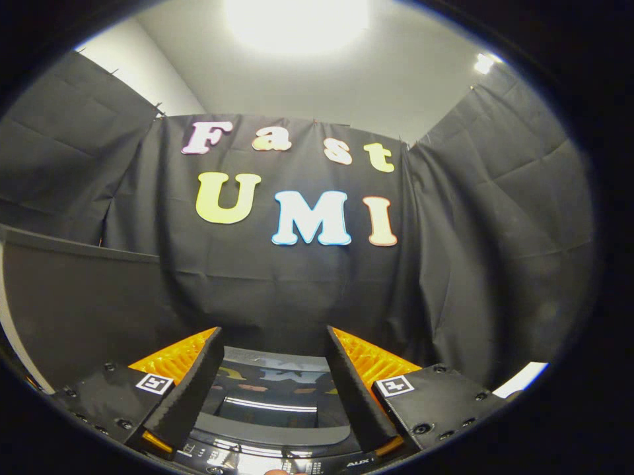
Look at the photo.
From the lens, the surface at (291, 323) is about 83 centimeters away.
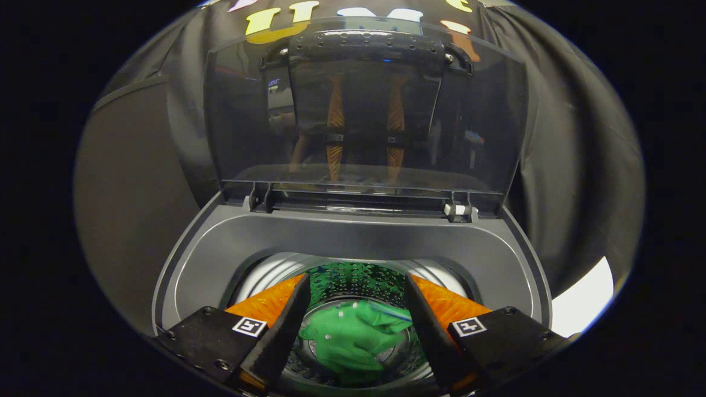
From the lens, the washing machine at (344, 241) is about 23 centimeters away.
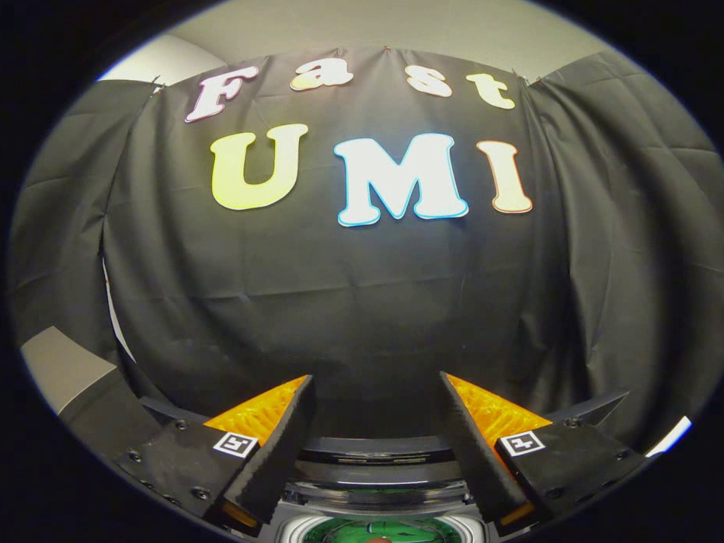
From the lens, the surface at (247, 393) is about 69 centimeters away.
